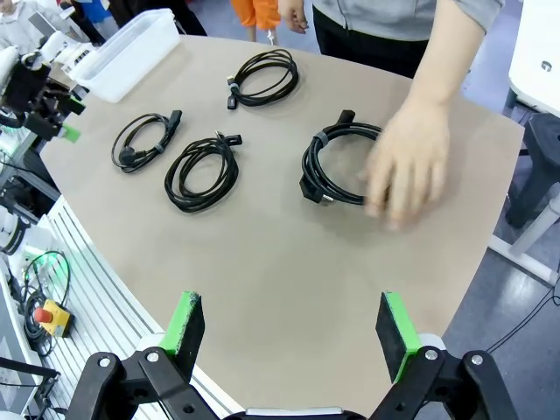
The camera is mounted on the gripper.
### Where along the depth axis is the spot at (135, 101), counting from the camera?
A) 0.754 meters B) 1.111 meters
A)

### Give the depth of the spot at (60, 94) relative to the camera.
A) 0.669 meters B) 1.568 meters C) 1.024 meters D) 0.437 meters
D)

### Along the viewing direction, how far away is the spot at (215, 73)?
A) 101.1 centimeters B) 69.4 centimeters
B)

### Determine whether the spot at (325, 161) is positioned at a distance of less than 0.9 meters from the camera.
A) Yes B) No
A)

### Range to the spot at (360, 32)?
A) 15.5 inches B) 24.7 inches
B)

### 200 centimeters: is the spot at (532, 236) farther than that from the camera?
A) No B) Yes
A)

